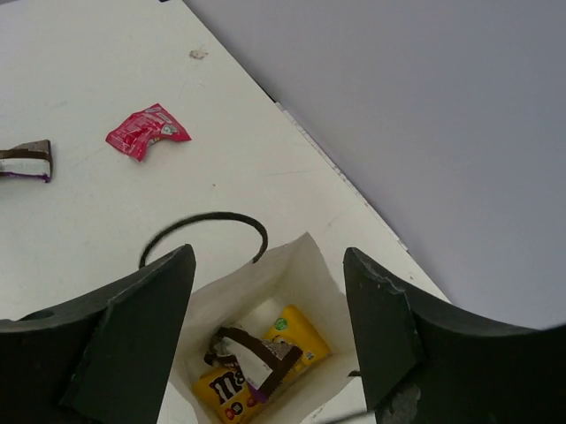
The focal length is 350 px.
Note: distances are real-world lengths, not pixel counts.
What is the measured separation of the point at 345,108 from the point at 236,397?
373 millimetres

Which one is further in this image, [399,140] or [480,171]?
[399,140]

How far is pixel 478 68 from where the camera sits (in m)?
0.29

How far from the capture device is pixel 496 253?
0.37 m

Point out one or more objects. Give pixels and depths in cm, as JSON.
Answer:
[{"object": "paper bag", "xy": [301, 265], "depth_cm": 27.7}, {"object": "purple-and-dark snack", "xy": [256, 353], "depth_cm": 35.8}]

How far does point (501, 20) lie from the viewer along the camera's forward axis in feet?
0.85

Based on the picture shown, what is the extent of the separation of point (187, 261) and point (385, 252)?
1.292 ft

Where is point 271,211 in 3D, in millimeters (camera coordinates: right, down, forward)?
(-17, -8, 492)

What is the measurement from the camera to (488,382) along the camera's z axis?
2.10 inches

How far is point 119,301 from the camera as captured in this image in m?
0.09

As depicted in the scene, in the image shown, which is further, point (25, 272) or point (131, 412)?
point (25, 272)

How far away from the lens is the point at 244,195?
498mm

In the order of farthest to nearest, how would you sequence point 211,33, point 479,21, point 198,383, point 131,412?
point 211,33 > point 198,383 > point 479,21 > point 131,412

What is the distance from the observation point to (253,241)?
0.47m

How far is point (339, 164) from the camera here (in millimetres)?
539

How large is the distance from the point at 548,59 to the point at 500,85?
0.04m

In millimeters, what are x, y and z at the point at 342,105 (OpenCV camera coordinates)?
(79, -148, 459)

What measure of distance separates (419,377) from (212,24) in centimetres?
70.1
